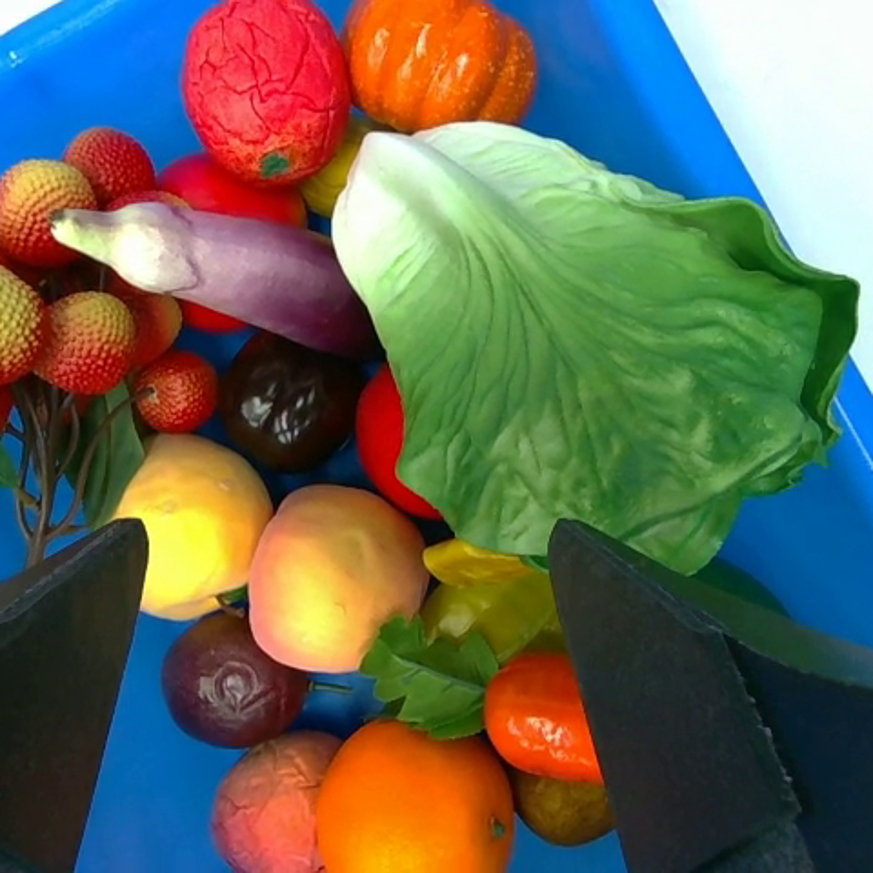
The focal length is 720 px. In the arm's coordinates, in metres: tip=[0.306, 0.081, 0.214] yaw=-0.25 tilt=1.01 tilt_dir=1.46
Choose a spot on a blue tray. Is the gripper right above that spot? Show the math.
Blue tray: pixel (837, 544)
Where the gripper would land: (428, 536)
Error right in the image: about 0.134 m
Error up in the image: about -0.004 m
Image right, in the arm's axes = (cos(yaw), sin(yaw)) = (cos(-0.25), sin(-0.25)) = (0.969, -0.247)
Image up, in the arm's axes = (-sin(yaw), cos(yaw)) = (0.247, 0.969)
Move = error right * image right + error up * image up = 0.134 * (0.969, -0.247) + (-0.004) * (0.247, 0.969) = (0.129, -0.037) m
New position = tip + move = (0.306, 0.081) + (0.129, -0.037) = (0.435, 0.044) m
Length of the move = sqrt(0.129^2 + (-0.037)^2) = 0.134 m
Lined up (within 0.02 m)? 0.134 >= 0.02, so no
